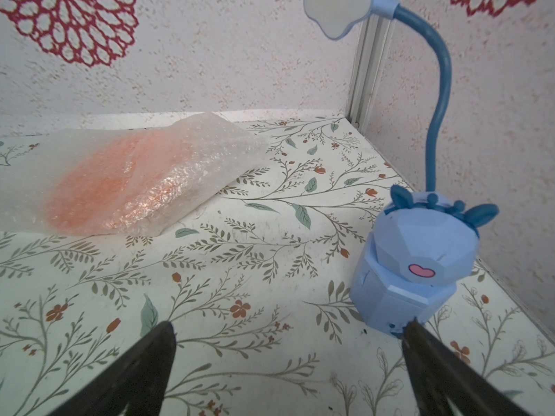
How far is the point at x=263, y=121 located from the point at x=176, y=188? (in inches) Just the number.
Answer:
9.7
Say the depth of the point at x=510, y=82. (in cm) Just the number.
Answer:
22.6
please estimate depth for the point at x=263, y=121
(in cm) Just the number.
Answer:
42.9
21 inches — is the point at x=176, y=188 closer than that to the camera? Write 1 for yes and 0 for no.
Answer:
1
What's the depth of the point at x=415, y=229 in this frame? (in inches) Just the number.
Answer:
4.9
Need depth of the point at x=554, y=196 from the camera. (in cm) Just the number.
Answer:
20.3
